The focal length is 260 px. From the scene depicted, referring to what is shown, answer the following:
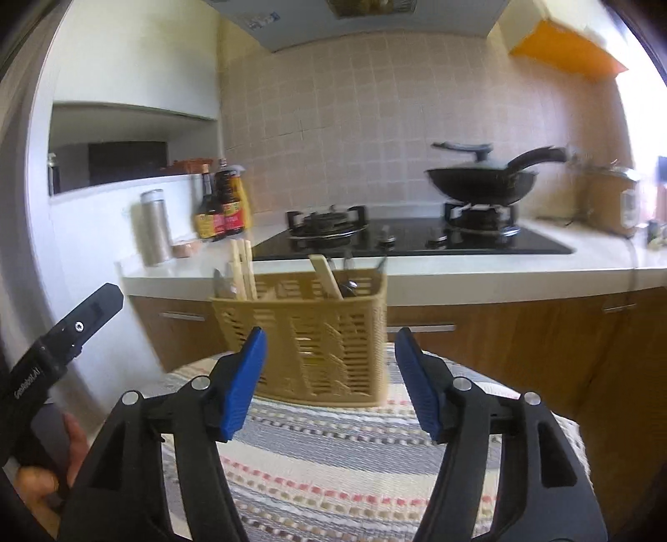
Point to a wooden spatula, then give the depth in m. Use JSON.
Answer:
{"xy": [327, 273], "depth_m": 0.204}

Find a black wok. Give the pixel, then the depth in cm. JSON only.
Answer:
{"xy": [480, 184], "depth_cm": 47.6}

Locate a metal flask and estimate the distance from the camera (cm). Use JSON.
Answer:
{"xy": [156, 227], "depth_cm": 55.6}

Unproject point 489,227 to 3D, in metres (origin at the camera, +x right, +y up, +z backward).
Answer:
(0.379, 0.108, -0.531)

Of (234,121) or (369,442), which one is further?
(234,121)

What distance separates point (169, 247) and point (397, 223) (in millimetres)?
647

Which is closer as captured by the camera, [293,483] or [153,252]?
[293,483]

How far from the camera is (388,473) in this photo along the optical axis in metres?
0.183

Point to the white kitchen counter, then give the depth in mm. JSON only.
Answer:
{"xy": [459, 275], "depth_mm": 337}

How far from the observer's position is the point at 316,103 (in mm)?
823

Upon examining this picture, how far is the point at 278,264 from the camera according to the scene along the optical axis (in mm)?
466

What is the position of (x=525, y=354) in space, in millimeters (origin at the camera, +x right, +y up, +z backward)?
(373, -160, -375)

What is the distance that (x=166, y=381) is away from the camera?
12.97 inches

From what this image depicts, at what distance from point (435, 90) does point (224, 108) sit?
2.866ft

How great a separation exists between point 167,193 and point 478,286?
876 millimetres

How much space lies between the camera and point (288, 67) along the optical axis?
2.561 feet

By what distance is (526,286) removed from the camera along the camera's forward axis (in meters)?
0.314

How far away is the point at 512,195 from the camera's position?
1.539 ft

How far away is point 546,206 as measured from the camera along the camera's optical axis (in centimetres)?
73.8

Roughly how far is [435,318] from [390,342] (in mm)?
85

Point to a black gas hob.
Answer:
[417,242]

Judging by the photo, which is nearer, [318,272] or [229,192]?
[318,272]
